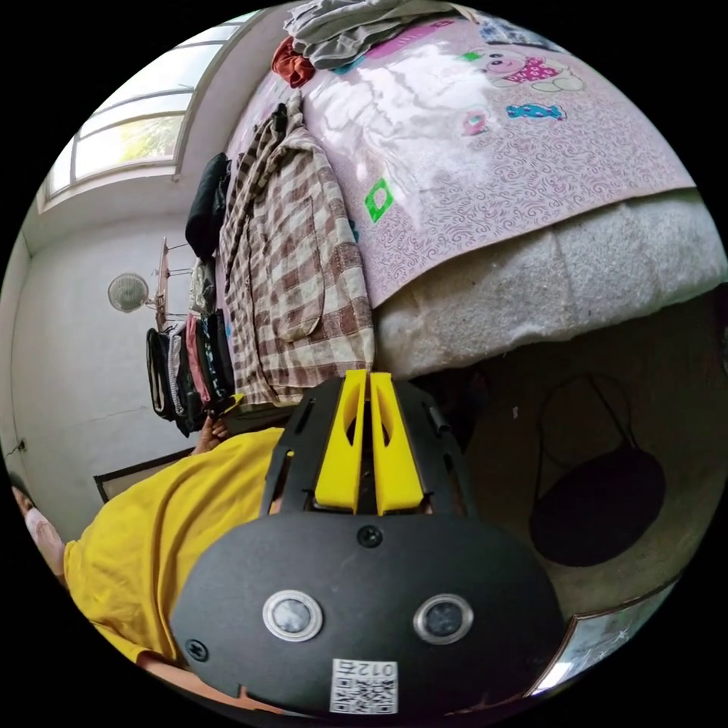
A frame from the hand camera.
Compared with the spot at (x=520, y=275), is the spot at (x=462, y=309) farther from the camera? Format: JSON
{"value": true}
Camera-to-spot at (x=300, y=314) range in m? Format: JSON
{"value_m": 0.267}
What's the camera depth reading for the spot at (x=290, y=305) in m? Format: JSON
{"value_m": 0.283}
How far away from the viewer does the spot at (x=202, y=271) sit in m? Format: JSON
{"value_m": 0.919}
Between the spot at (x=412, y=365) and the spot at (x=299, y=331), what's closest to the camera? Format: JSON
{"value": "spot at (x=412, y=365)"}
